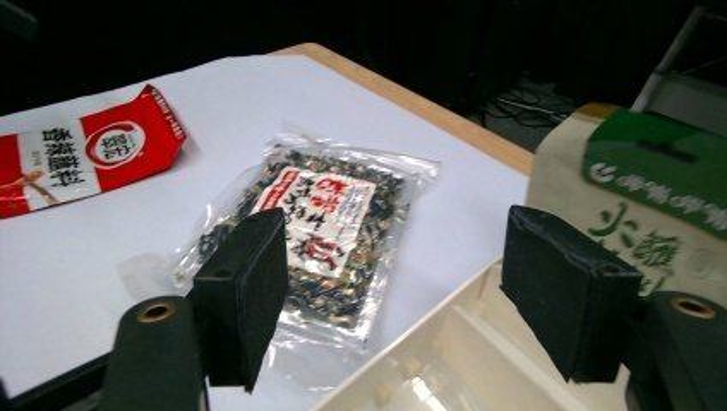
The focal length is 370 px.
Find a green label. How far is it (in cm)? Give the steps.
Location: (655, 160)
Opposite edges: (650, 206), (684, 126)
Size in the image = √((684 - 650)² + (206 - 126)²) = 87 px
Actual size ≈ 4.2 cm
Depth = focal length · actual size / size in the image = 370 · 4.2 / 87 = 17.9 cm
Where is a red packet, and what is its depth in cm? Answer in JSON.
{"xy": [67, 163], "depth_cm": 39.6}
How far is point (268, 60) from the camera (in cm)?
61.4
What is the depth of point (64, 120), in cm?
46.3
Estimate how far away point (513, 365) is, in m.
0.203
